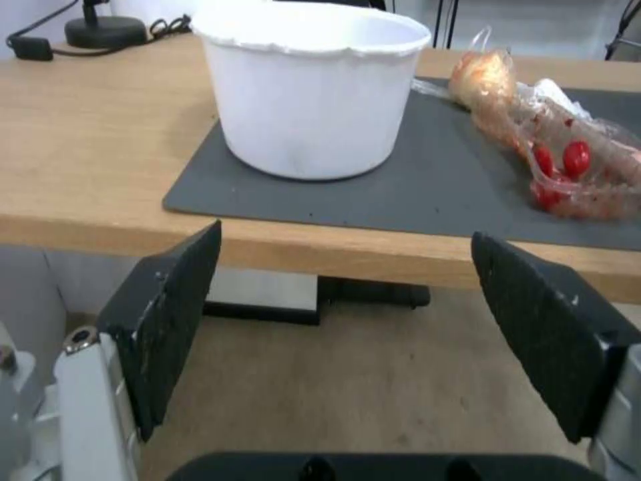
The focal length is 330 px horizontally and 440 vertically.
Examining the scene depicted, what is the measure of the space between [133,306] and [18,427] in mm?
28

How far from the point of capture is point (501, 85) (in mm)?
424

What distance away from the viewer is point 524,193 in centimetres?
30.6

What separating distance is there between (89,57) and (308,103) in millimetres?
525

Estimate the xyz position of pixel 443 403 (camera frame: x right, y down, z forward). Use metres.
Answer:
(0.403, 0.401, 1.069)

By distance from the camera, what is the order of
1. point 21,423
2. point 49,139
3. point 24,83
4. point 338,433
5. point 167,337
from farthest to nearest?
1. point 338,433
2. point 24,83
3. point 49,139
4. point 167,337
5. point 21,423

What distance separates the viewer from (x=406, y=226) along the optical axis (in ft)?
0.88

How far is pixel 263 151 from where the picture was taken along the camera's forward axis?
0.957 feet

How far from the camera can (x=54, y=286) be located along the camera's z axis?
110.0 cm

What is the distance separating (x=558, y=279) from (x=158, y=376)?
0.11m

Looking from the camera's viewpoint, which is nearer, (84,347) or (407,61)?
(84,347)

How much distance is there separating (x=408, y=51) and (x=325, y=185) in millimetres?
109

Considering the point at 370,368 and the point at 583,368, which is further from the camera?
the point at 370,368

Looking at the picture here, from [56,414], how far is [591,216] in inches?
14.11

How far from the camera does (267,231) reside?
0.861ft

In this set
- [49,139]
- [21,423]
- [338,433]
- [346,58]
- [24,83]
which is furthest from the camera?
[338,433]

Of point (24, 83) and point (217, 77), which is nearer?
point (217, 77)

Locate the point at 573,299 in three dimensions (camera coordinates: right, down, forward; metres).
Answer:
(0.065, 0.011, 0.083)

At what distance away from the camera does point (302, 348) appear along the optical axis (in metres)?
1.18

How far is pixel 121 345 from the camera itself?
75 millimetres

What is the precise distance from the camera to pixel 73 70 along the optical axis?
0.51 m

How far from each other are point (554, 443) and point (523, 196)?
1017mm

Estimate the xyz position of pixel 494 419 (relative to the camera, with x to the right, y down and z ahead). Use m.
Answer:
(0.560, 0.431, 1.042)
